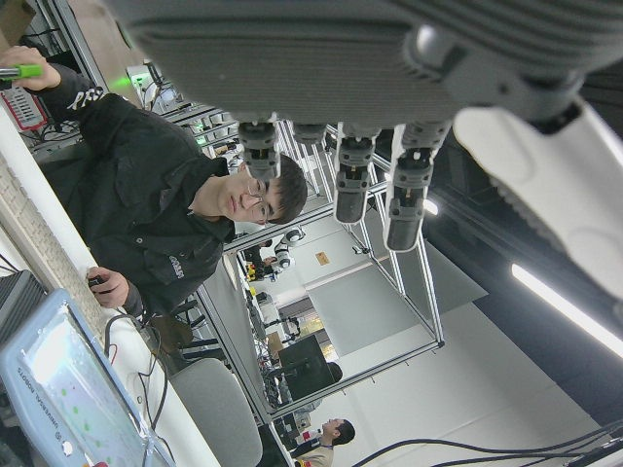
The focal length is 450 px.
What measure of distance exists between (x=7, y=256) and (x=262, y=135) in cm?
68.0

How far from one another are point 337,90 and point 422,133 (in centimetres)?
9.1

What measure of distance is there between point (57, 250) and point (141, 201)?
1.143ft

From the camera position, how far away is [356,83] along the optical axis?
0.09m

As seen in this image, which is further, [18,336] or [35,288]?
[35,288]

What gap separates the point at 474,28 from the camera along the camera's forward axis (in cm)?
6.6

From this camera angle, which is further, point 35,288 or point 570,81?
point 35,288

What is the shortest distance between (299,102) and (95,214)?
3.818 feet

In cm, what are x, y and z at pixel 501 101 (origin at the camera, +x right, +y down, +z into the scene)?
(3.1, -2.2, 7.5)

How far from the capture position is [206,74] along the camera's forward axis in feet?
0.29

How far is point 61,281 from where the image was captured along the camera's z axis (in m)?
0.78

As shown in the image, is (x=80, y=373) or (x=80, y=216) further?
(x=80, y=216)

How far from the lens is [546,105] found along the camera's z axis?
71 mm

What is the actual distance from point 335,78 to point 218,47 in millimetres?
22

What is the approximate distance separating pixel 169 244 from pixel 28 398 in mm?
747

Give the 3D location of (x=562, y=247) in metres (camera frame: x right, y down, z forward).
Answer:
(0.048, 0.003, 0.087)

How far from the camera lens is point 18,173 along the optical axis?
0.87 metres

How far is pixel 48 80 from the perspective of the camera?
989 mm

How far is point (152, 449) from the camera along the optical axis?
732 millimetres

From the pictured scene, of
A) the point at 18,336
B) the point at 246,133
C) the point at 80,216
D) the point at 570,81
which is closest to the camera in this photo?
the point at 570,81

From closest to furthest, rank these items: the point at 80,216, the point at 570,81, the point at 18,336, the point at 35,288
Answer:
the point at 570,81, the point at 18,336, the point at 35,288, the point at 80,216

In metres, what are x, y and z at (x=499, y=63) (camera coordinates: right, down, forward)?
(0.029, -0.026, 0.069)

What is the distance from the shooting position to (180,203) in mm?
1216
